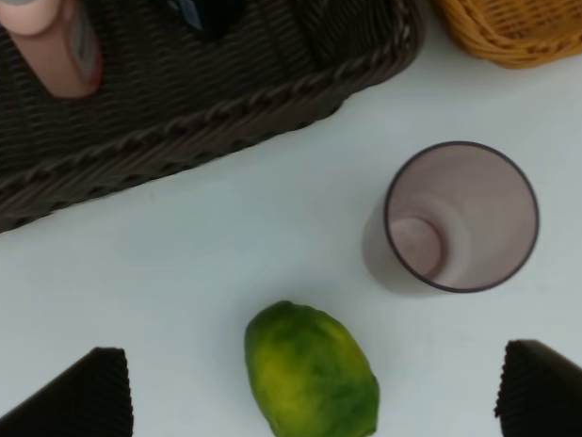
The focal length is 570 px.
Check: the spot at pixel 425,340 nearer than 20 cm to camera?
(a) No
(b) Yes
(a) No
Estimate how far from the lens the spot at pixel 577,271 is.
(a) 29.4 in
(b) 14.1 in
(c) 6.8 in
(b) 14.1 in
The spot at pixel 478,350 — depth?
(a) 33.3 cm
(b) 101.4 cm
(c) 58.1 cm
(a) 33.3 cm
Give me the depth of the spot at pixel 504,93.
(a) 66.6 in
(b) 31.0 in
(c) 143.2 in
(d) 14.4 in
(d) 14.4 in
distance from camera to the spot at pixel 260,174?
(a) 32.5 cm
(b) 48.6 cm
(a) 32.5 cm
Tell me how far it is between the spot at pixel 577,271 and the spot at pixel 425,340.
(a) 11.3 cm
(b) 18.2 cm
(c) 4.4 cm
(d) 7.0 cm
(a) 11.3 cm
